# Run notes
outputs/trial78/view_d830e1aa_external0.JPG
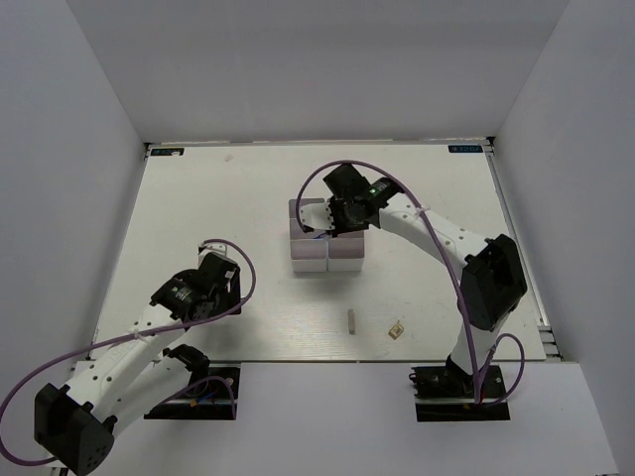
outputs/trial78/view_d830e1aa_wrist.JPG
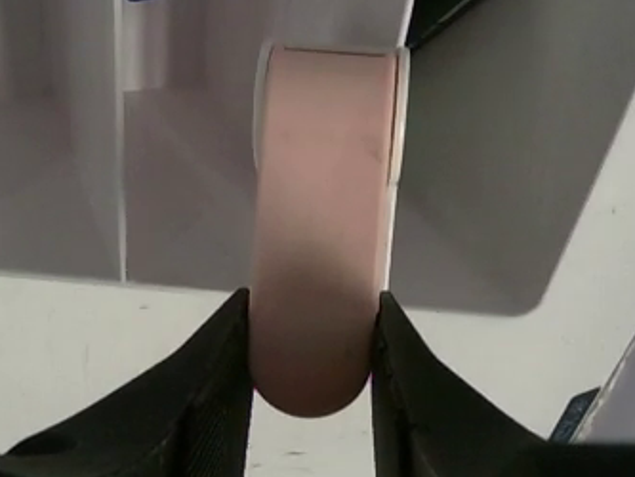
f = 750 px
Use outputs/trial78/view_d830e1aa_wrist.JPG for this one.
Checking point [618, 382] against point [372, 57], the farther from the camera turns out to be point [618, 382].
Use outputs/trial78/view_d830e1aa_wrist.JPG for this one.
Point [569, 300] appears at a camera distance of 48.6 cm.
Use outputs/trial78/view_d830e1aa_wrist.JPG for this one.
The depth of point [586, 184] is 17.1 cm.
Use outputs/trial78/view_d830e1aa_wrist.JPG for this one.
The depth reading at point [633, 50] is 15.2 cm.
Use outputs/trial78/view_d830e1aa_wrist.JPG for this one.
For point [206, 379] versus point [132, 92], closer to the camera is point [206, 379].
